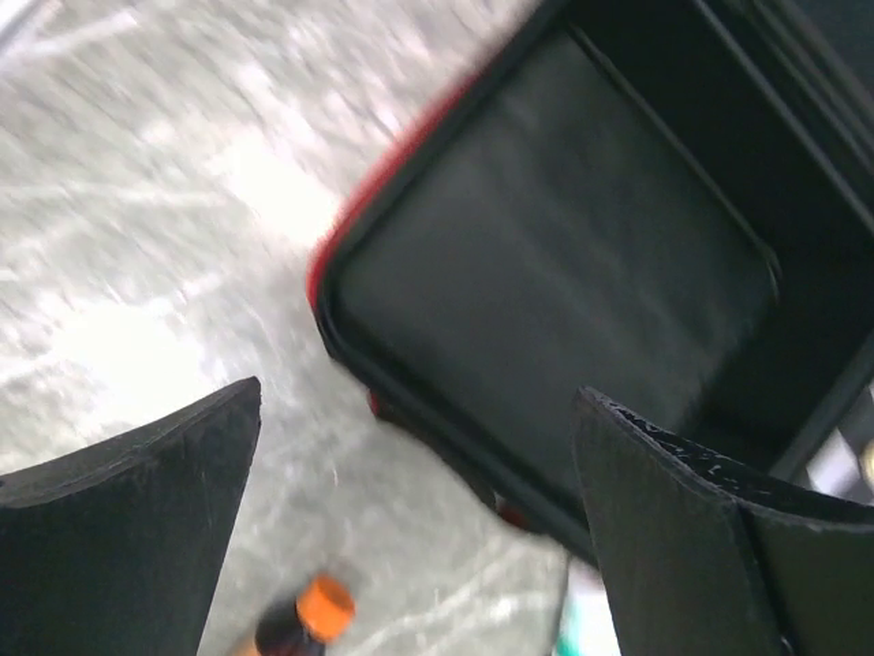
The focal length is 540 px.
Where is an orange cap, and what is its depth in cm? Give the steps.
Position in the image: (325, 604)
Edge pixels: (305, 589), (345, 628)
Span in pixels = √((345 - 305)² + (628 - 589)²) = 56 px
Real span ≈ 2.9 cm
Depth = focal length × real span / span in pixels = 540 × 2.9 / 56 = 28.0 cm
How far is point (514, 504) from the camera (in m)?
0.24
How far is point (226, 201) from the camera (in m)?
0.27
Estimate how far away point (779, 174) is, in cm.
28.6
